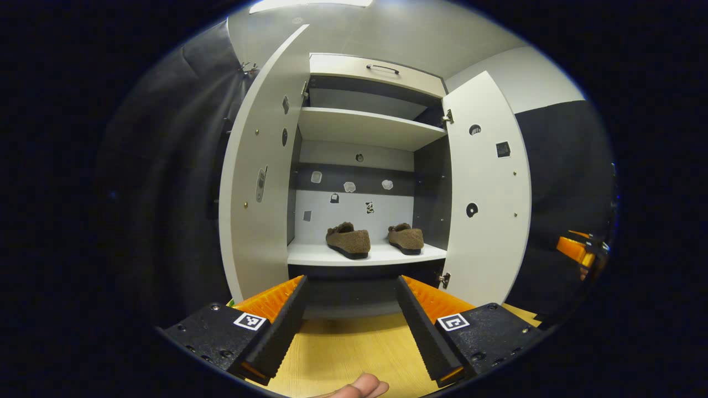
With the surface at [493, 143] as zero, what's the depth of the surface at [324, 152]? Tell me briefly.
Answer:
It's 38 centimetres deeper.
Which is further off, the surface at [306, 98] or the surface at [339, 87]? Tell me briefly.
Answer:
The surface at [339, 87] is the farther one.
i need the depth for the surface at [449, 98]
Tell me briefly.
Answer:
Close to 43 centimetres.
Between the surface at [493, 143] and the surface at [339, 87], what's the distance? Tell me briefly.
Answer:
Best guess: 52 centimetres.
